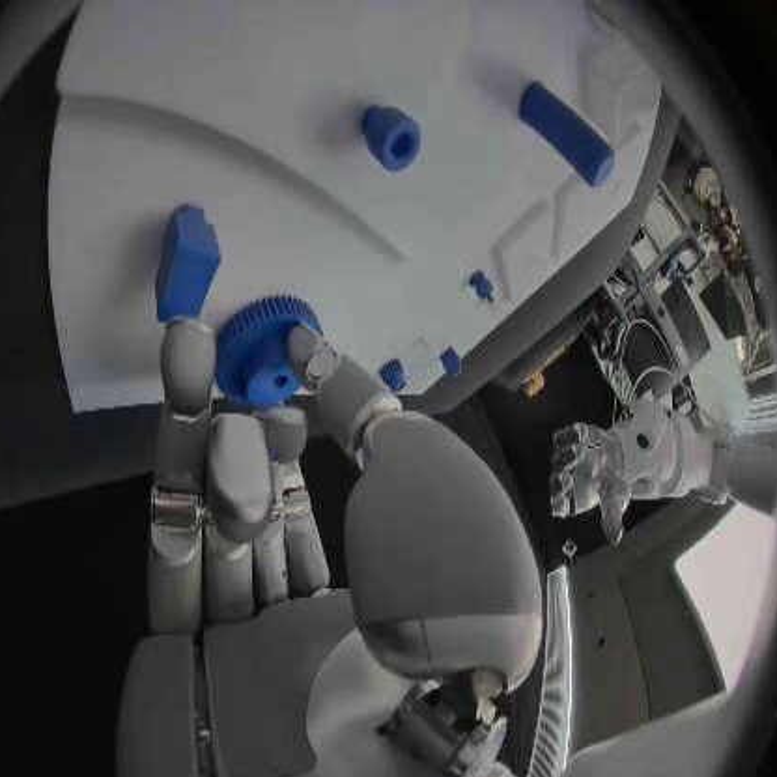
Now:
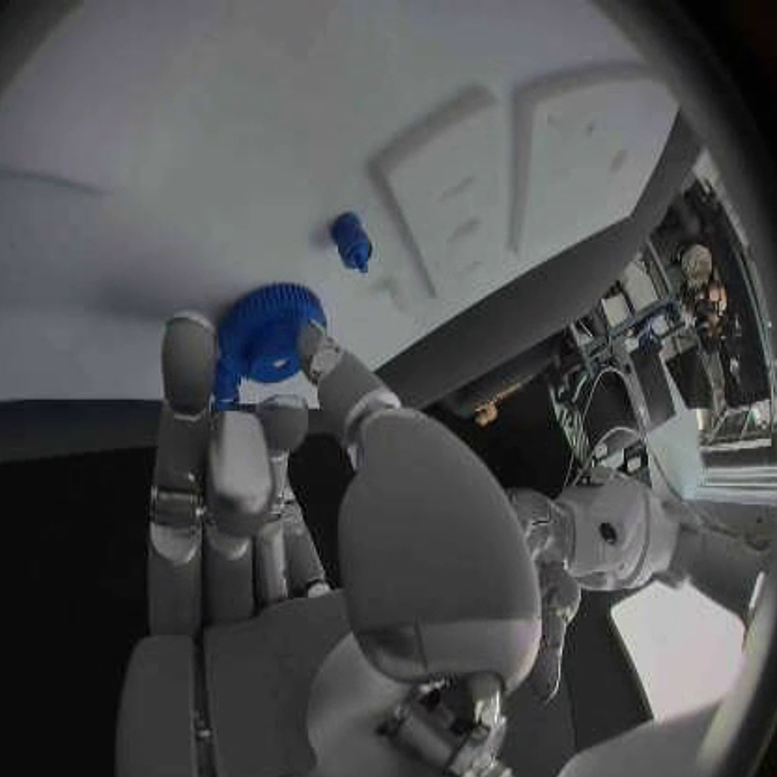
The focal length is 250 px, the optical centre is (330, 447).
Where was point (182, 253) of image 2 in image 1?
[407, 299]
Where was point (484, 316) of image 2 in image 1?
[533, 303]
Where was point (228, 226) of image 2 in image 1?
[431, 286]
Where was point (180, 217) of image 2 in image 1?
[415, 282]
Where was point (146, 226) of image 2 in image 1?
[401, 286]
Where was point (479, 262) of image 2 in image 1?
[533, 276]
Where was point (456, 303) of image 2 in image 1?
[518, 302]
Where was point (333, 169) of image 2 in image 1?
[478, 255]
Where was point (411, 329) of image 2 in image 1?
[490, 325]
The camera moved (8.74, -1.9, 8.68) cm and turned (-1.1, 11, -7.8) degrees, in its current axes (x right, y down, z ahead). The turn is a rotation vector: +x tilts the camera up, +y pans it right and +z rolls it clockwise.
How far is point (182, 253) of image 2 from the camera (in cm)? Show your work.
In image 1: (407, 299)
Lens distortion: too large to triangulate
Depth ≈ 7.3 cm
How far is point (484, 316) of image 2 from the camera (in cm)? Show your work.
In image 1: (533, 303)
Lens distortion: too large to triangulate
Depth ≈ 23.3 cm
